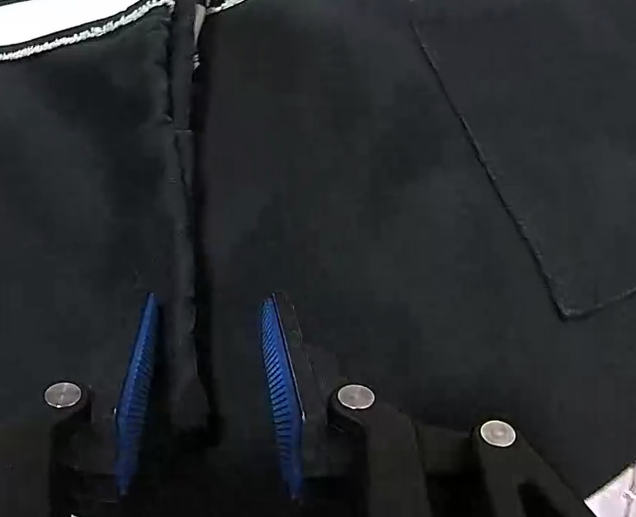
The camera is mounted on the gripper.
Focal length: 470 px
Prompt: What distance is the spot at (131,127) from the camera at?
Response: 0.153 m

Prompt: What distance is the spot at (504,25) from the camera at?
Response: 0.182 m

Prompt: What distance is the spot at (478,345) from the camera at?
Response: 0.134 m

Prompt: What distance is the spot at (232,152) from the camera at?
Response: 0.159 m

Prompt: What distance is the spot at (72,199) from the camera at?
Response: 0.144 m

